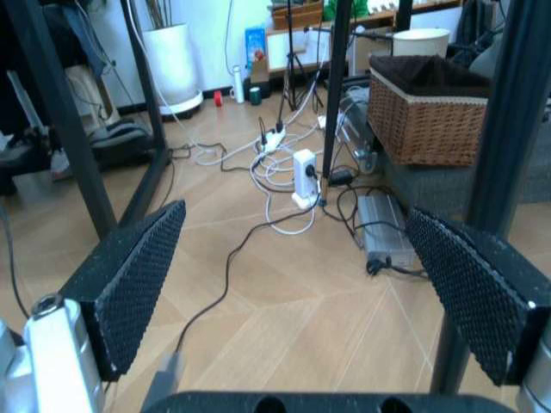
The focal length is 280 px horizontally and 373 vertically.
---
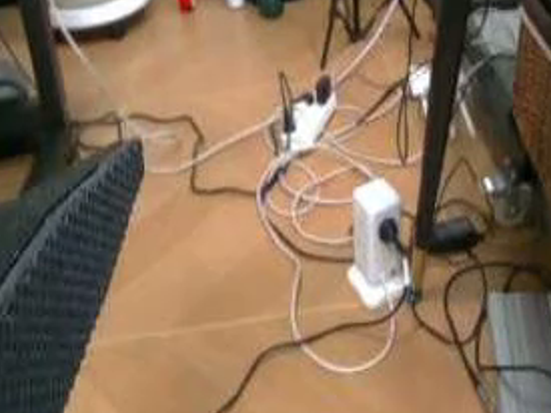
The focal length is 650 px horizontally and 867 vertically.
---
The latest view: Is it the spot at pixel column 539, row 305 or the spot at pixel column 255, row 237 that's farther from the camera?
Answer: the spot at pixel column 255, row 237
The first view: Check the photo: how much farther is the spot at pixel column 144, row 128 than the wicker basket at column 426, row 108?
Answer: 0.659 metres
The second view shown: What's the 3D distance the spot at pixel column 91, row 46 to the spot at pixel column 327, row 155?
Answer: 1.030 metres
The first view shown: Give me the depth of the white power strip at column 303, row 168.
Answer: 1.083 metres
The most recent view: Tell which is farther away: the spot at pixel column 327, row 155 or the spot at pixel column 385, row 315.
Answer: the spot at pixel column 327, row 155
